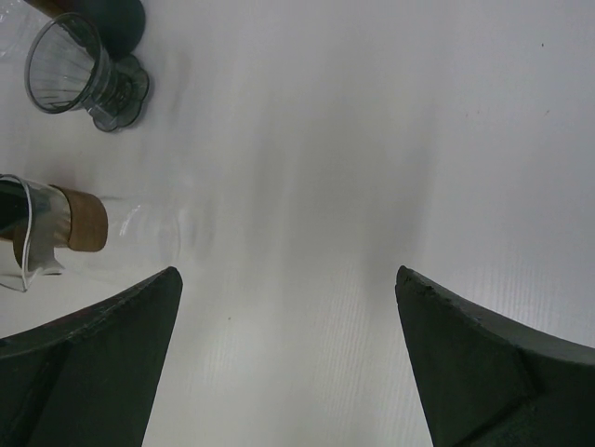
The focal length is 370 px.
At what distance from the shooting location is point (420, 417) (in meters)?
0.298

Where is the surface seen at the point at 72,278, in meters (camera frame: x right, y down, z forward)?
(-0.276, 0.064, 0.443)

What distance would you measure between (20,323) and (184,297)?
259mm

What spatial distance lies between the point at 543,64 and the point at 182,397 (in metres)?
0.451

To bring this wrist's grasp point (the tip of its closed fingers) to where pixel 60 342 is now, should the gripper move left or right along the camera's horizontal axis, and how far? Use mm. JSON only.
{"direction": "left", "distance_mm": 45}

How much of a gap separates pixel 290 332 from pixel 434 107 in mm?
241

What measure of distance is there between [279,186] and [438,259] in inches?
6.35

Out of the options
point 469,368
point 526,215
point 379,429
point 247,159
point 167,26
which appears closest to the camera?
point 469,368

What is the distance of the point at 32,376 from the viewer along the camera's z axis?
63 mm

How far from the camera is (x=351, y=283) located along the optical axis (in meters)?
0.327

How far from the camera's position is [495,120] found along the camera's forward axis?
0.979 ft

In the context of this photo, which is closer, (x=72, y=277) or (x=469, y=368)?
(x=469, y=368)

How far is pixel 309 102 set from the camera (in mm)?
357

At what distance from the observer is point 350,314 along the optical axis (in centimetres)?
32.5

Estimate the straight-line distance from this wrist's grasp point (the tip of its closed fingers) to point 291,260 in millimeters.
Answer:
200

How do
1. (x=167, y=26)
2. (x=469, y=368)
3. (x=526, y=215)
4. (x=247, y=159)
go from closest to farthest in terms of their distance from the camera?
(x=469, y=368), (x=526, y=215), (x=247, y=159), (x=167, y=26)

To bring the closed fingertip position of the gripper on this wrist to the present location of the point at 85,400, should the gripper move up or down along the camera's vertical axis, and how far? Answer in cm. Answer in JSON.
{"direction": "down", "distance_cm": 1.8}

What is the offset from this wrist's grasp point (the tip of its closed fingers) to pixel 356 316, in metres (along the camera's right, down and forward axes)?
(0.056, 0.059, 0.174)

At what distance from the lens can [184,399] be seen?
1.232ft

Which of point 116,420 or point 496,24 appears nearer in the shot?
point 116,420

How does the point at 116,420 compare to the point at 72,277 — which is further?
the point at 72,277

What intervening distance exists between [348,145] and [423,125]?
68 mm

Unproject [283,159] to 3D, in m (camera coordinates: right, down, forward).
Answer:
(-0.014, -0.066, 0.361)

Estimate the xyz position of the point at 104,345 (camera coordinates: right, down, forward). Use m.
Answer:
(-0.047, 0.029, 0.087)

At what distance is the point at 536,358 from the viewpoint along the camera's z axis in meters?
0.065

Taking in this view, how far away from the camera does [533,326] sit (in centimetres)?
27.7

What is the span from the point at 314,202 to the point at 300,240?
3.8 cm
